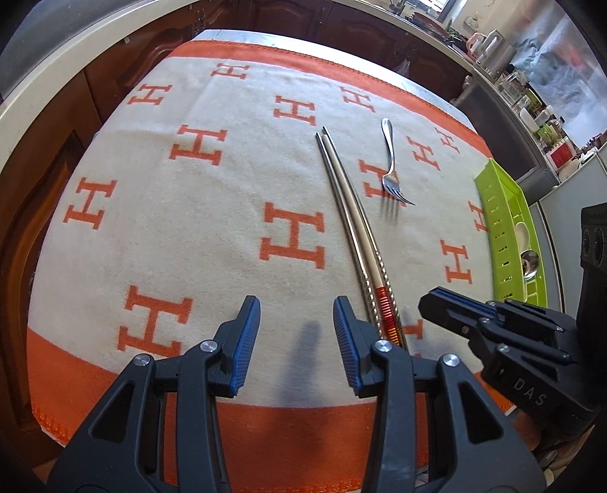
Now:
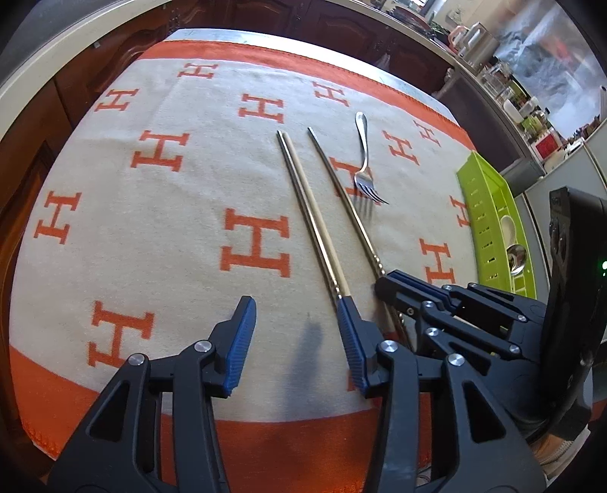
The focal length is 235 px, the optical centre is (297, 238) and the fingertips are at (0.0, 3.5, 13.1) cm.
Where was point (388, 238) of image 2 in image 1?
[412, 237]
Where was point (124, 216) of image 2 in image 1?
[162, 205]
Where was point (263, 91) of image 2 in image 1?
[294, 94]
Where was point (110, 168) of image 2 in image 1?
[147, 159]
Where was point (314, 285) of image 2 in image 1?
[347, 277]
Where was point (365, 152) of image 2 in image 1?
[391, 156]
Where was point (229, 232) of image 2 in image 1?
[268, 224]
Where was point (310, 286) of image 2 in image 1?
[343, 277]
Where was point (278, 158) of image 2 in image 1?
[312, 158]
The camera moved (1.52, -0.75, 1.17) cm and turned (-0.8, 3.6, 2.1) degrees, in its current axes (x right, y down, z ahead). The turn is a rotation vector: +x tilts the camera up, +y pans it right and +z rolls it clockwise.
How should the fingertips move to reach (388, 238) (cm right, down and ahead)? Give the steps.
Same point in image 1: (412, 237)
Lens distortion: small
With the camera's turn undone = (412, 237) rotated by (0.8, -3.6, -2.1) degrees = (394, 230)
Shift in y = 230 − 238 = -8 px, too small to triangulate
Estimated depth ≈ 20.4 cm
Right of the camera ≈ 8.3 cm
Down from the camera ≈ -0.1 cm
Offset = (right, down, depth) − fingertips = (8.3, -0.1, 20.4) − (0.0, 3.5, 13.1) = (8.3, -3.6, 7.3) cm
Between the fingers? no
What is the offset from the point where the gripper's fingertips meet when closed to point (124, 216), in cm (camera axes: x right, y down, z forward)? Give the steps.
Same point in image 1: (162, 205)
Lens distortion: too large to triangulate
Estimated depth ≈ 14.0 cm
Right of the camera ≈ -13.0 cm
Down from the camera ≈ -1.7 cm
Offset = (right, down, depth) − fingertips = (-13.0, -1.7, 14.0) − (0.0, 3.5, 13.1) = (-13.0, -5.2, 0.9) cm
Between the fingers? no
